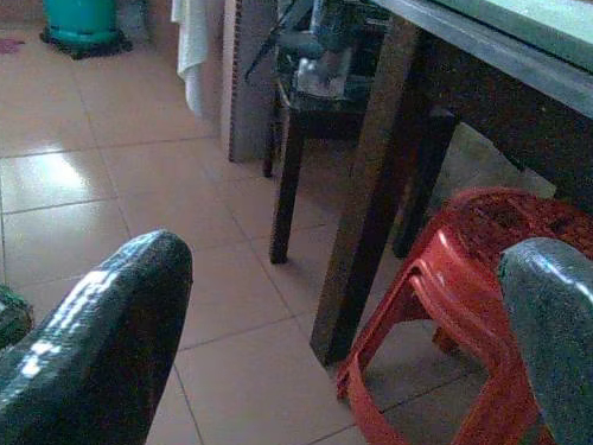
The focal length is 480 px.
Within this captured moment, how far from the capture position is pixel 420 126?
62.9 cm

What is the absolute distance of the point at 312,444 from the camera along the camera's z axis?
809 mm

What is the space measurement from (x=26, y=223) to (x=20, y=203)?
79 mm

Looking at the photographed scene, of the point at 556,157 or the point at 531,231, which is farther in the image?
the point at 531,231

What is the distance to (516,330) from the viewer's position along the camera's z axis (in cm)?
9.4

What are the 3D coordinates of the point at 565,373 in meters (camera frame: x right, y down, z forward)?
(0.044, 0.025, 0.077)

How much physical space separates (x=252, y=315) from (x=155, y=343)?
919mm

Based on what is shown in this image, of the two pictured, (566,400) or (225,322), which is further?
(225,322)

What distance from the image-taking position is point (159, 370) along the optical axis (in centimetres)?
8.6

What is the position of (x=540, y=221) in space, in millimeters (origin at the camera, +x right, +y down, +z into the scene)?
(338, -1, 655)

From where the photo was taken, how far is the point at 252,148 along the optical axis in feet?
4.579

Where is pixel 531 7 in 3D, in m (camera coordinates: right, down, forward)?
(0.253, -0.230, 0.510)

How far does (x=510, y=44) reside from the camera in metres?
0.464

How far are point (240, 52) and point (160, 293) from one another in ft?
4.088

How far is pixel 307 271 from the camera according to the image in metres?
1.093

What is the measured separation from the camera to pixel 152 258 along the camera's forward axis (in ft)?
0.272

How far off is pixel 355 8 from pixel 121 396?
0.940 m

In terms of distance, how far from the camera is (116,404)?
69 mm

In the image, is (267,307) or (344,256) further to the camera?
(267,307)

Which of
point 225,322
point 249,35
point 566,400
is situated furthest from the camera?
point 249,35

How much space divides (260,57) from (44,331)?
3.412 feet

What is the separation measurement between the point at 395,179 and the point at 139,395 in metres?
0.629

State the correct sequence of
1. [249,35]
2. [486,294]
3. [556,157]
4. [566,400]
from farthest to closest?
[249,35] → [486,294] → [556,157] → [566,400]
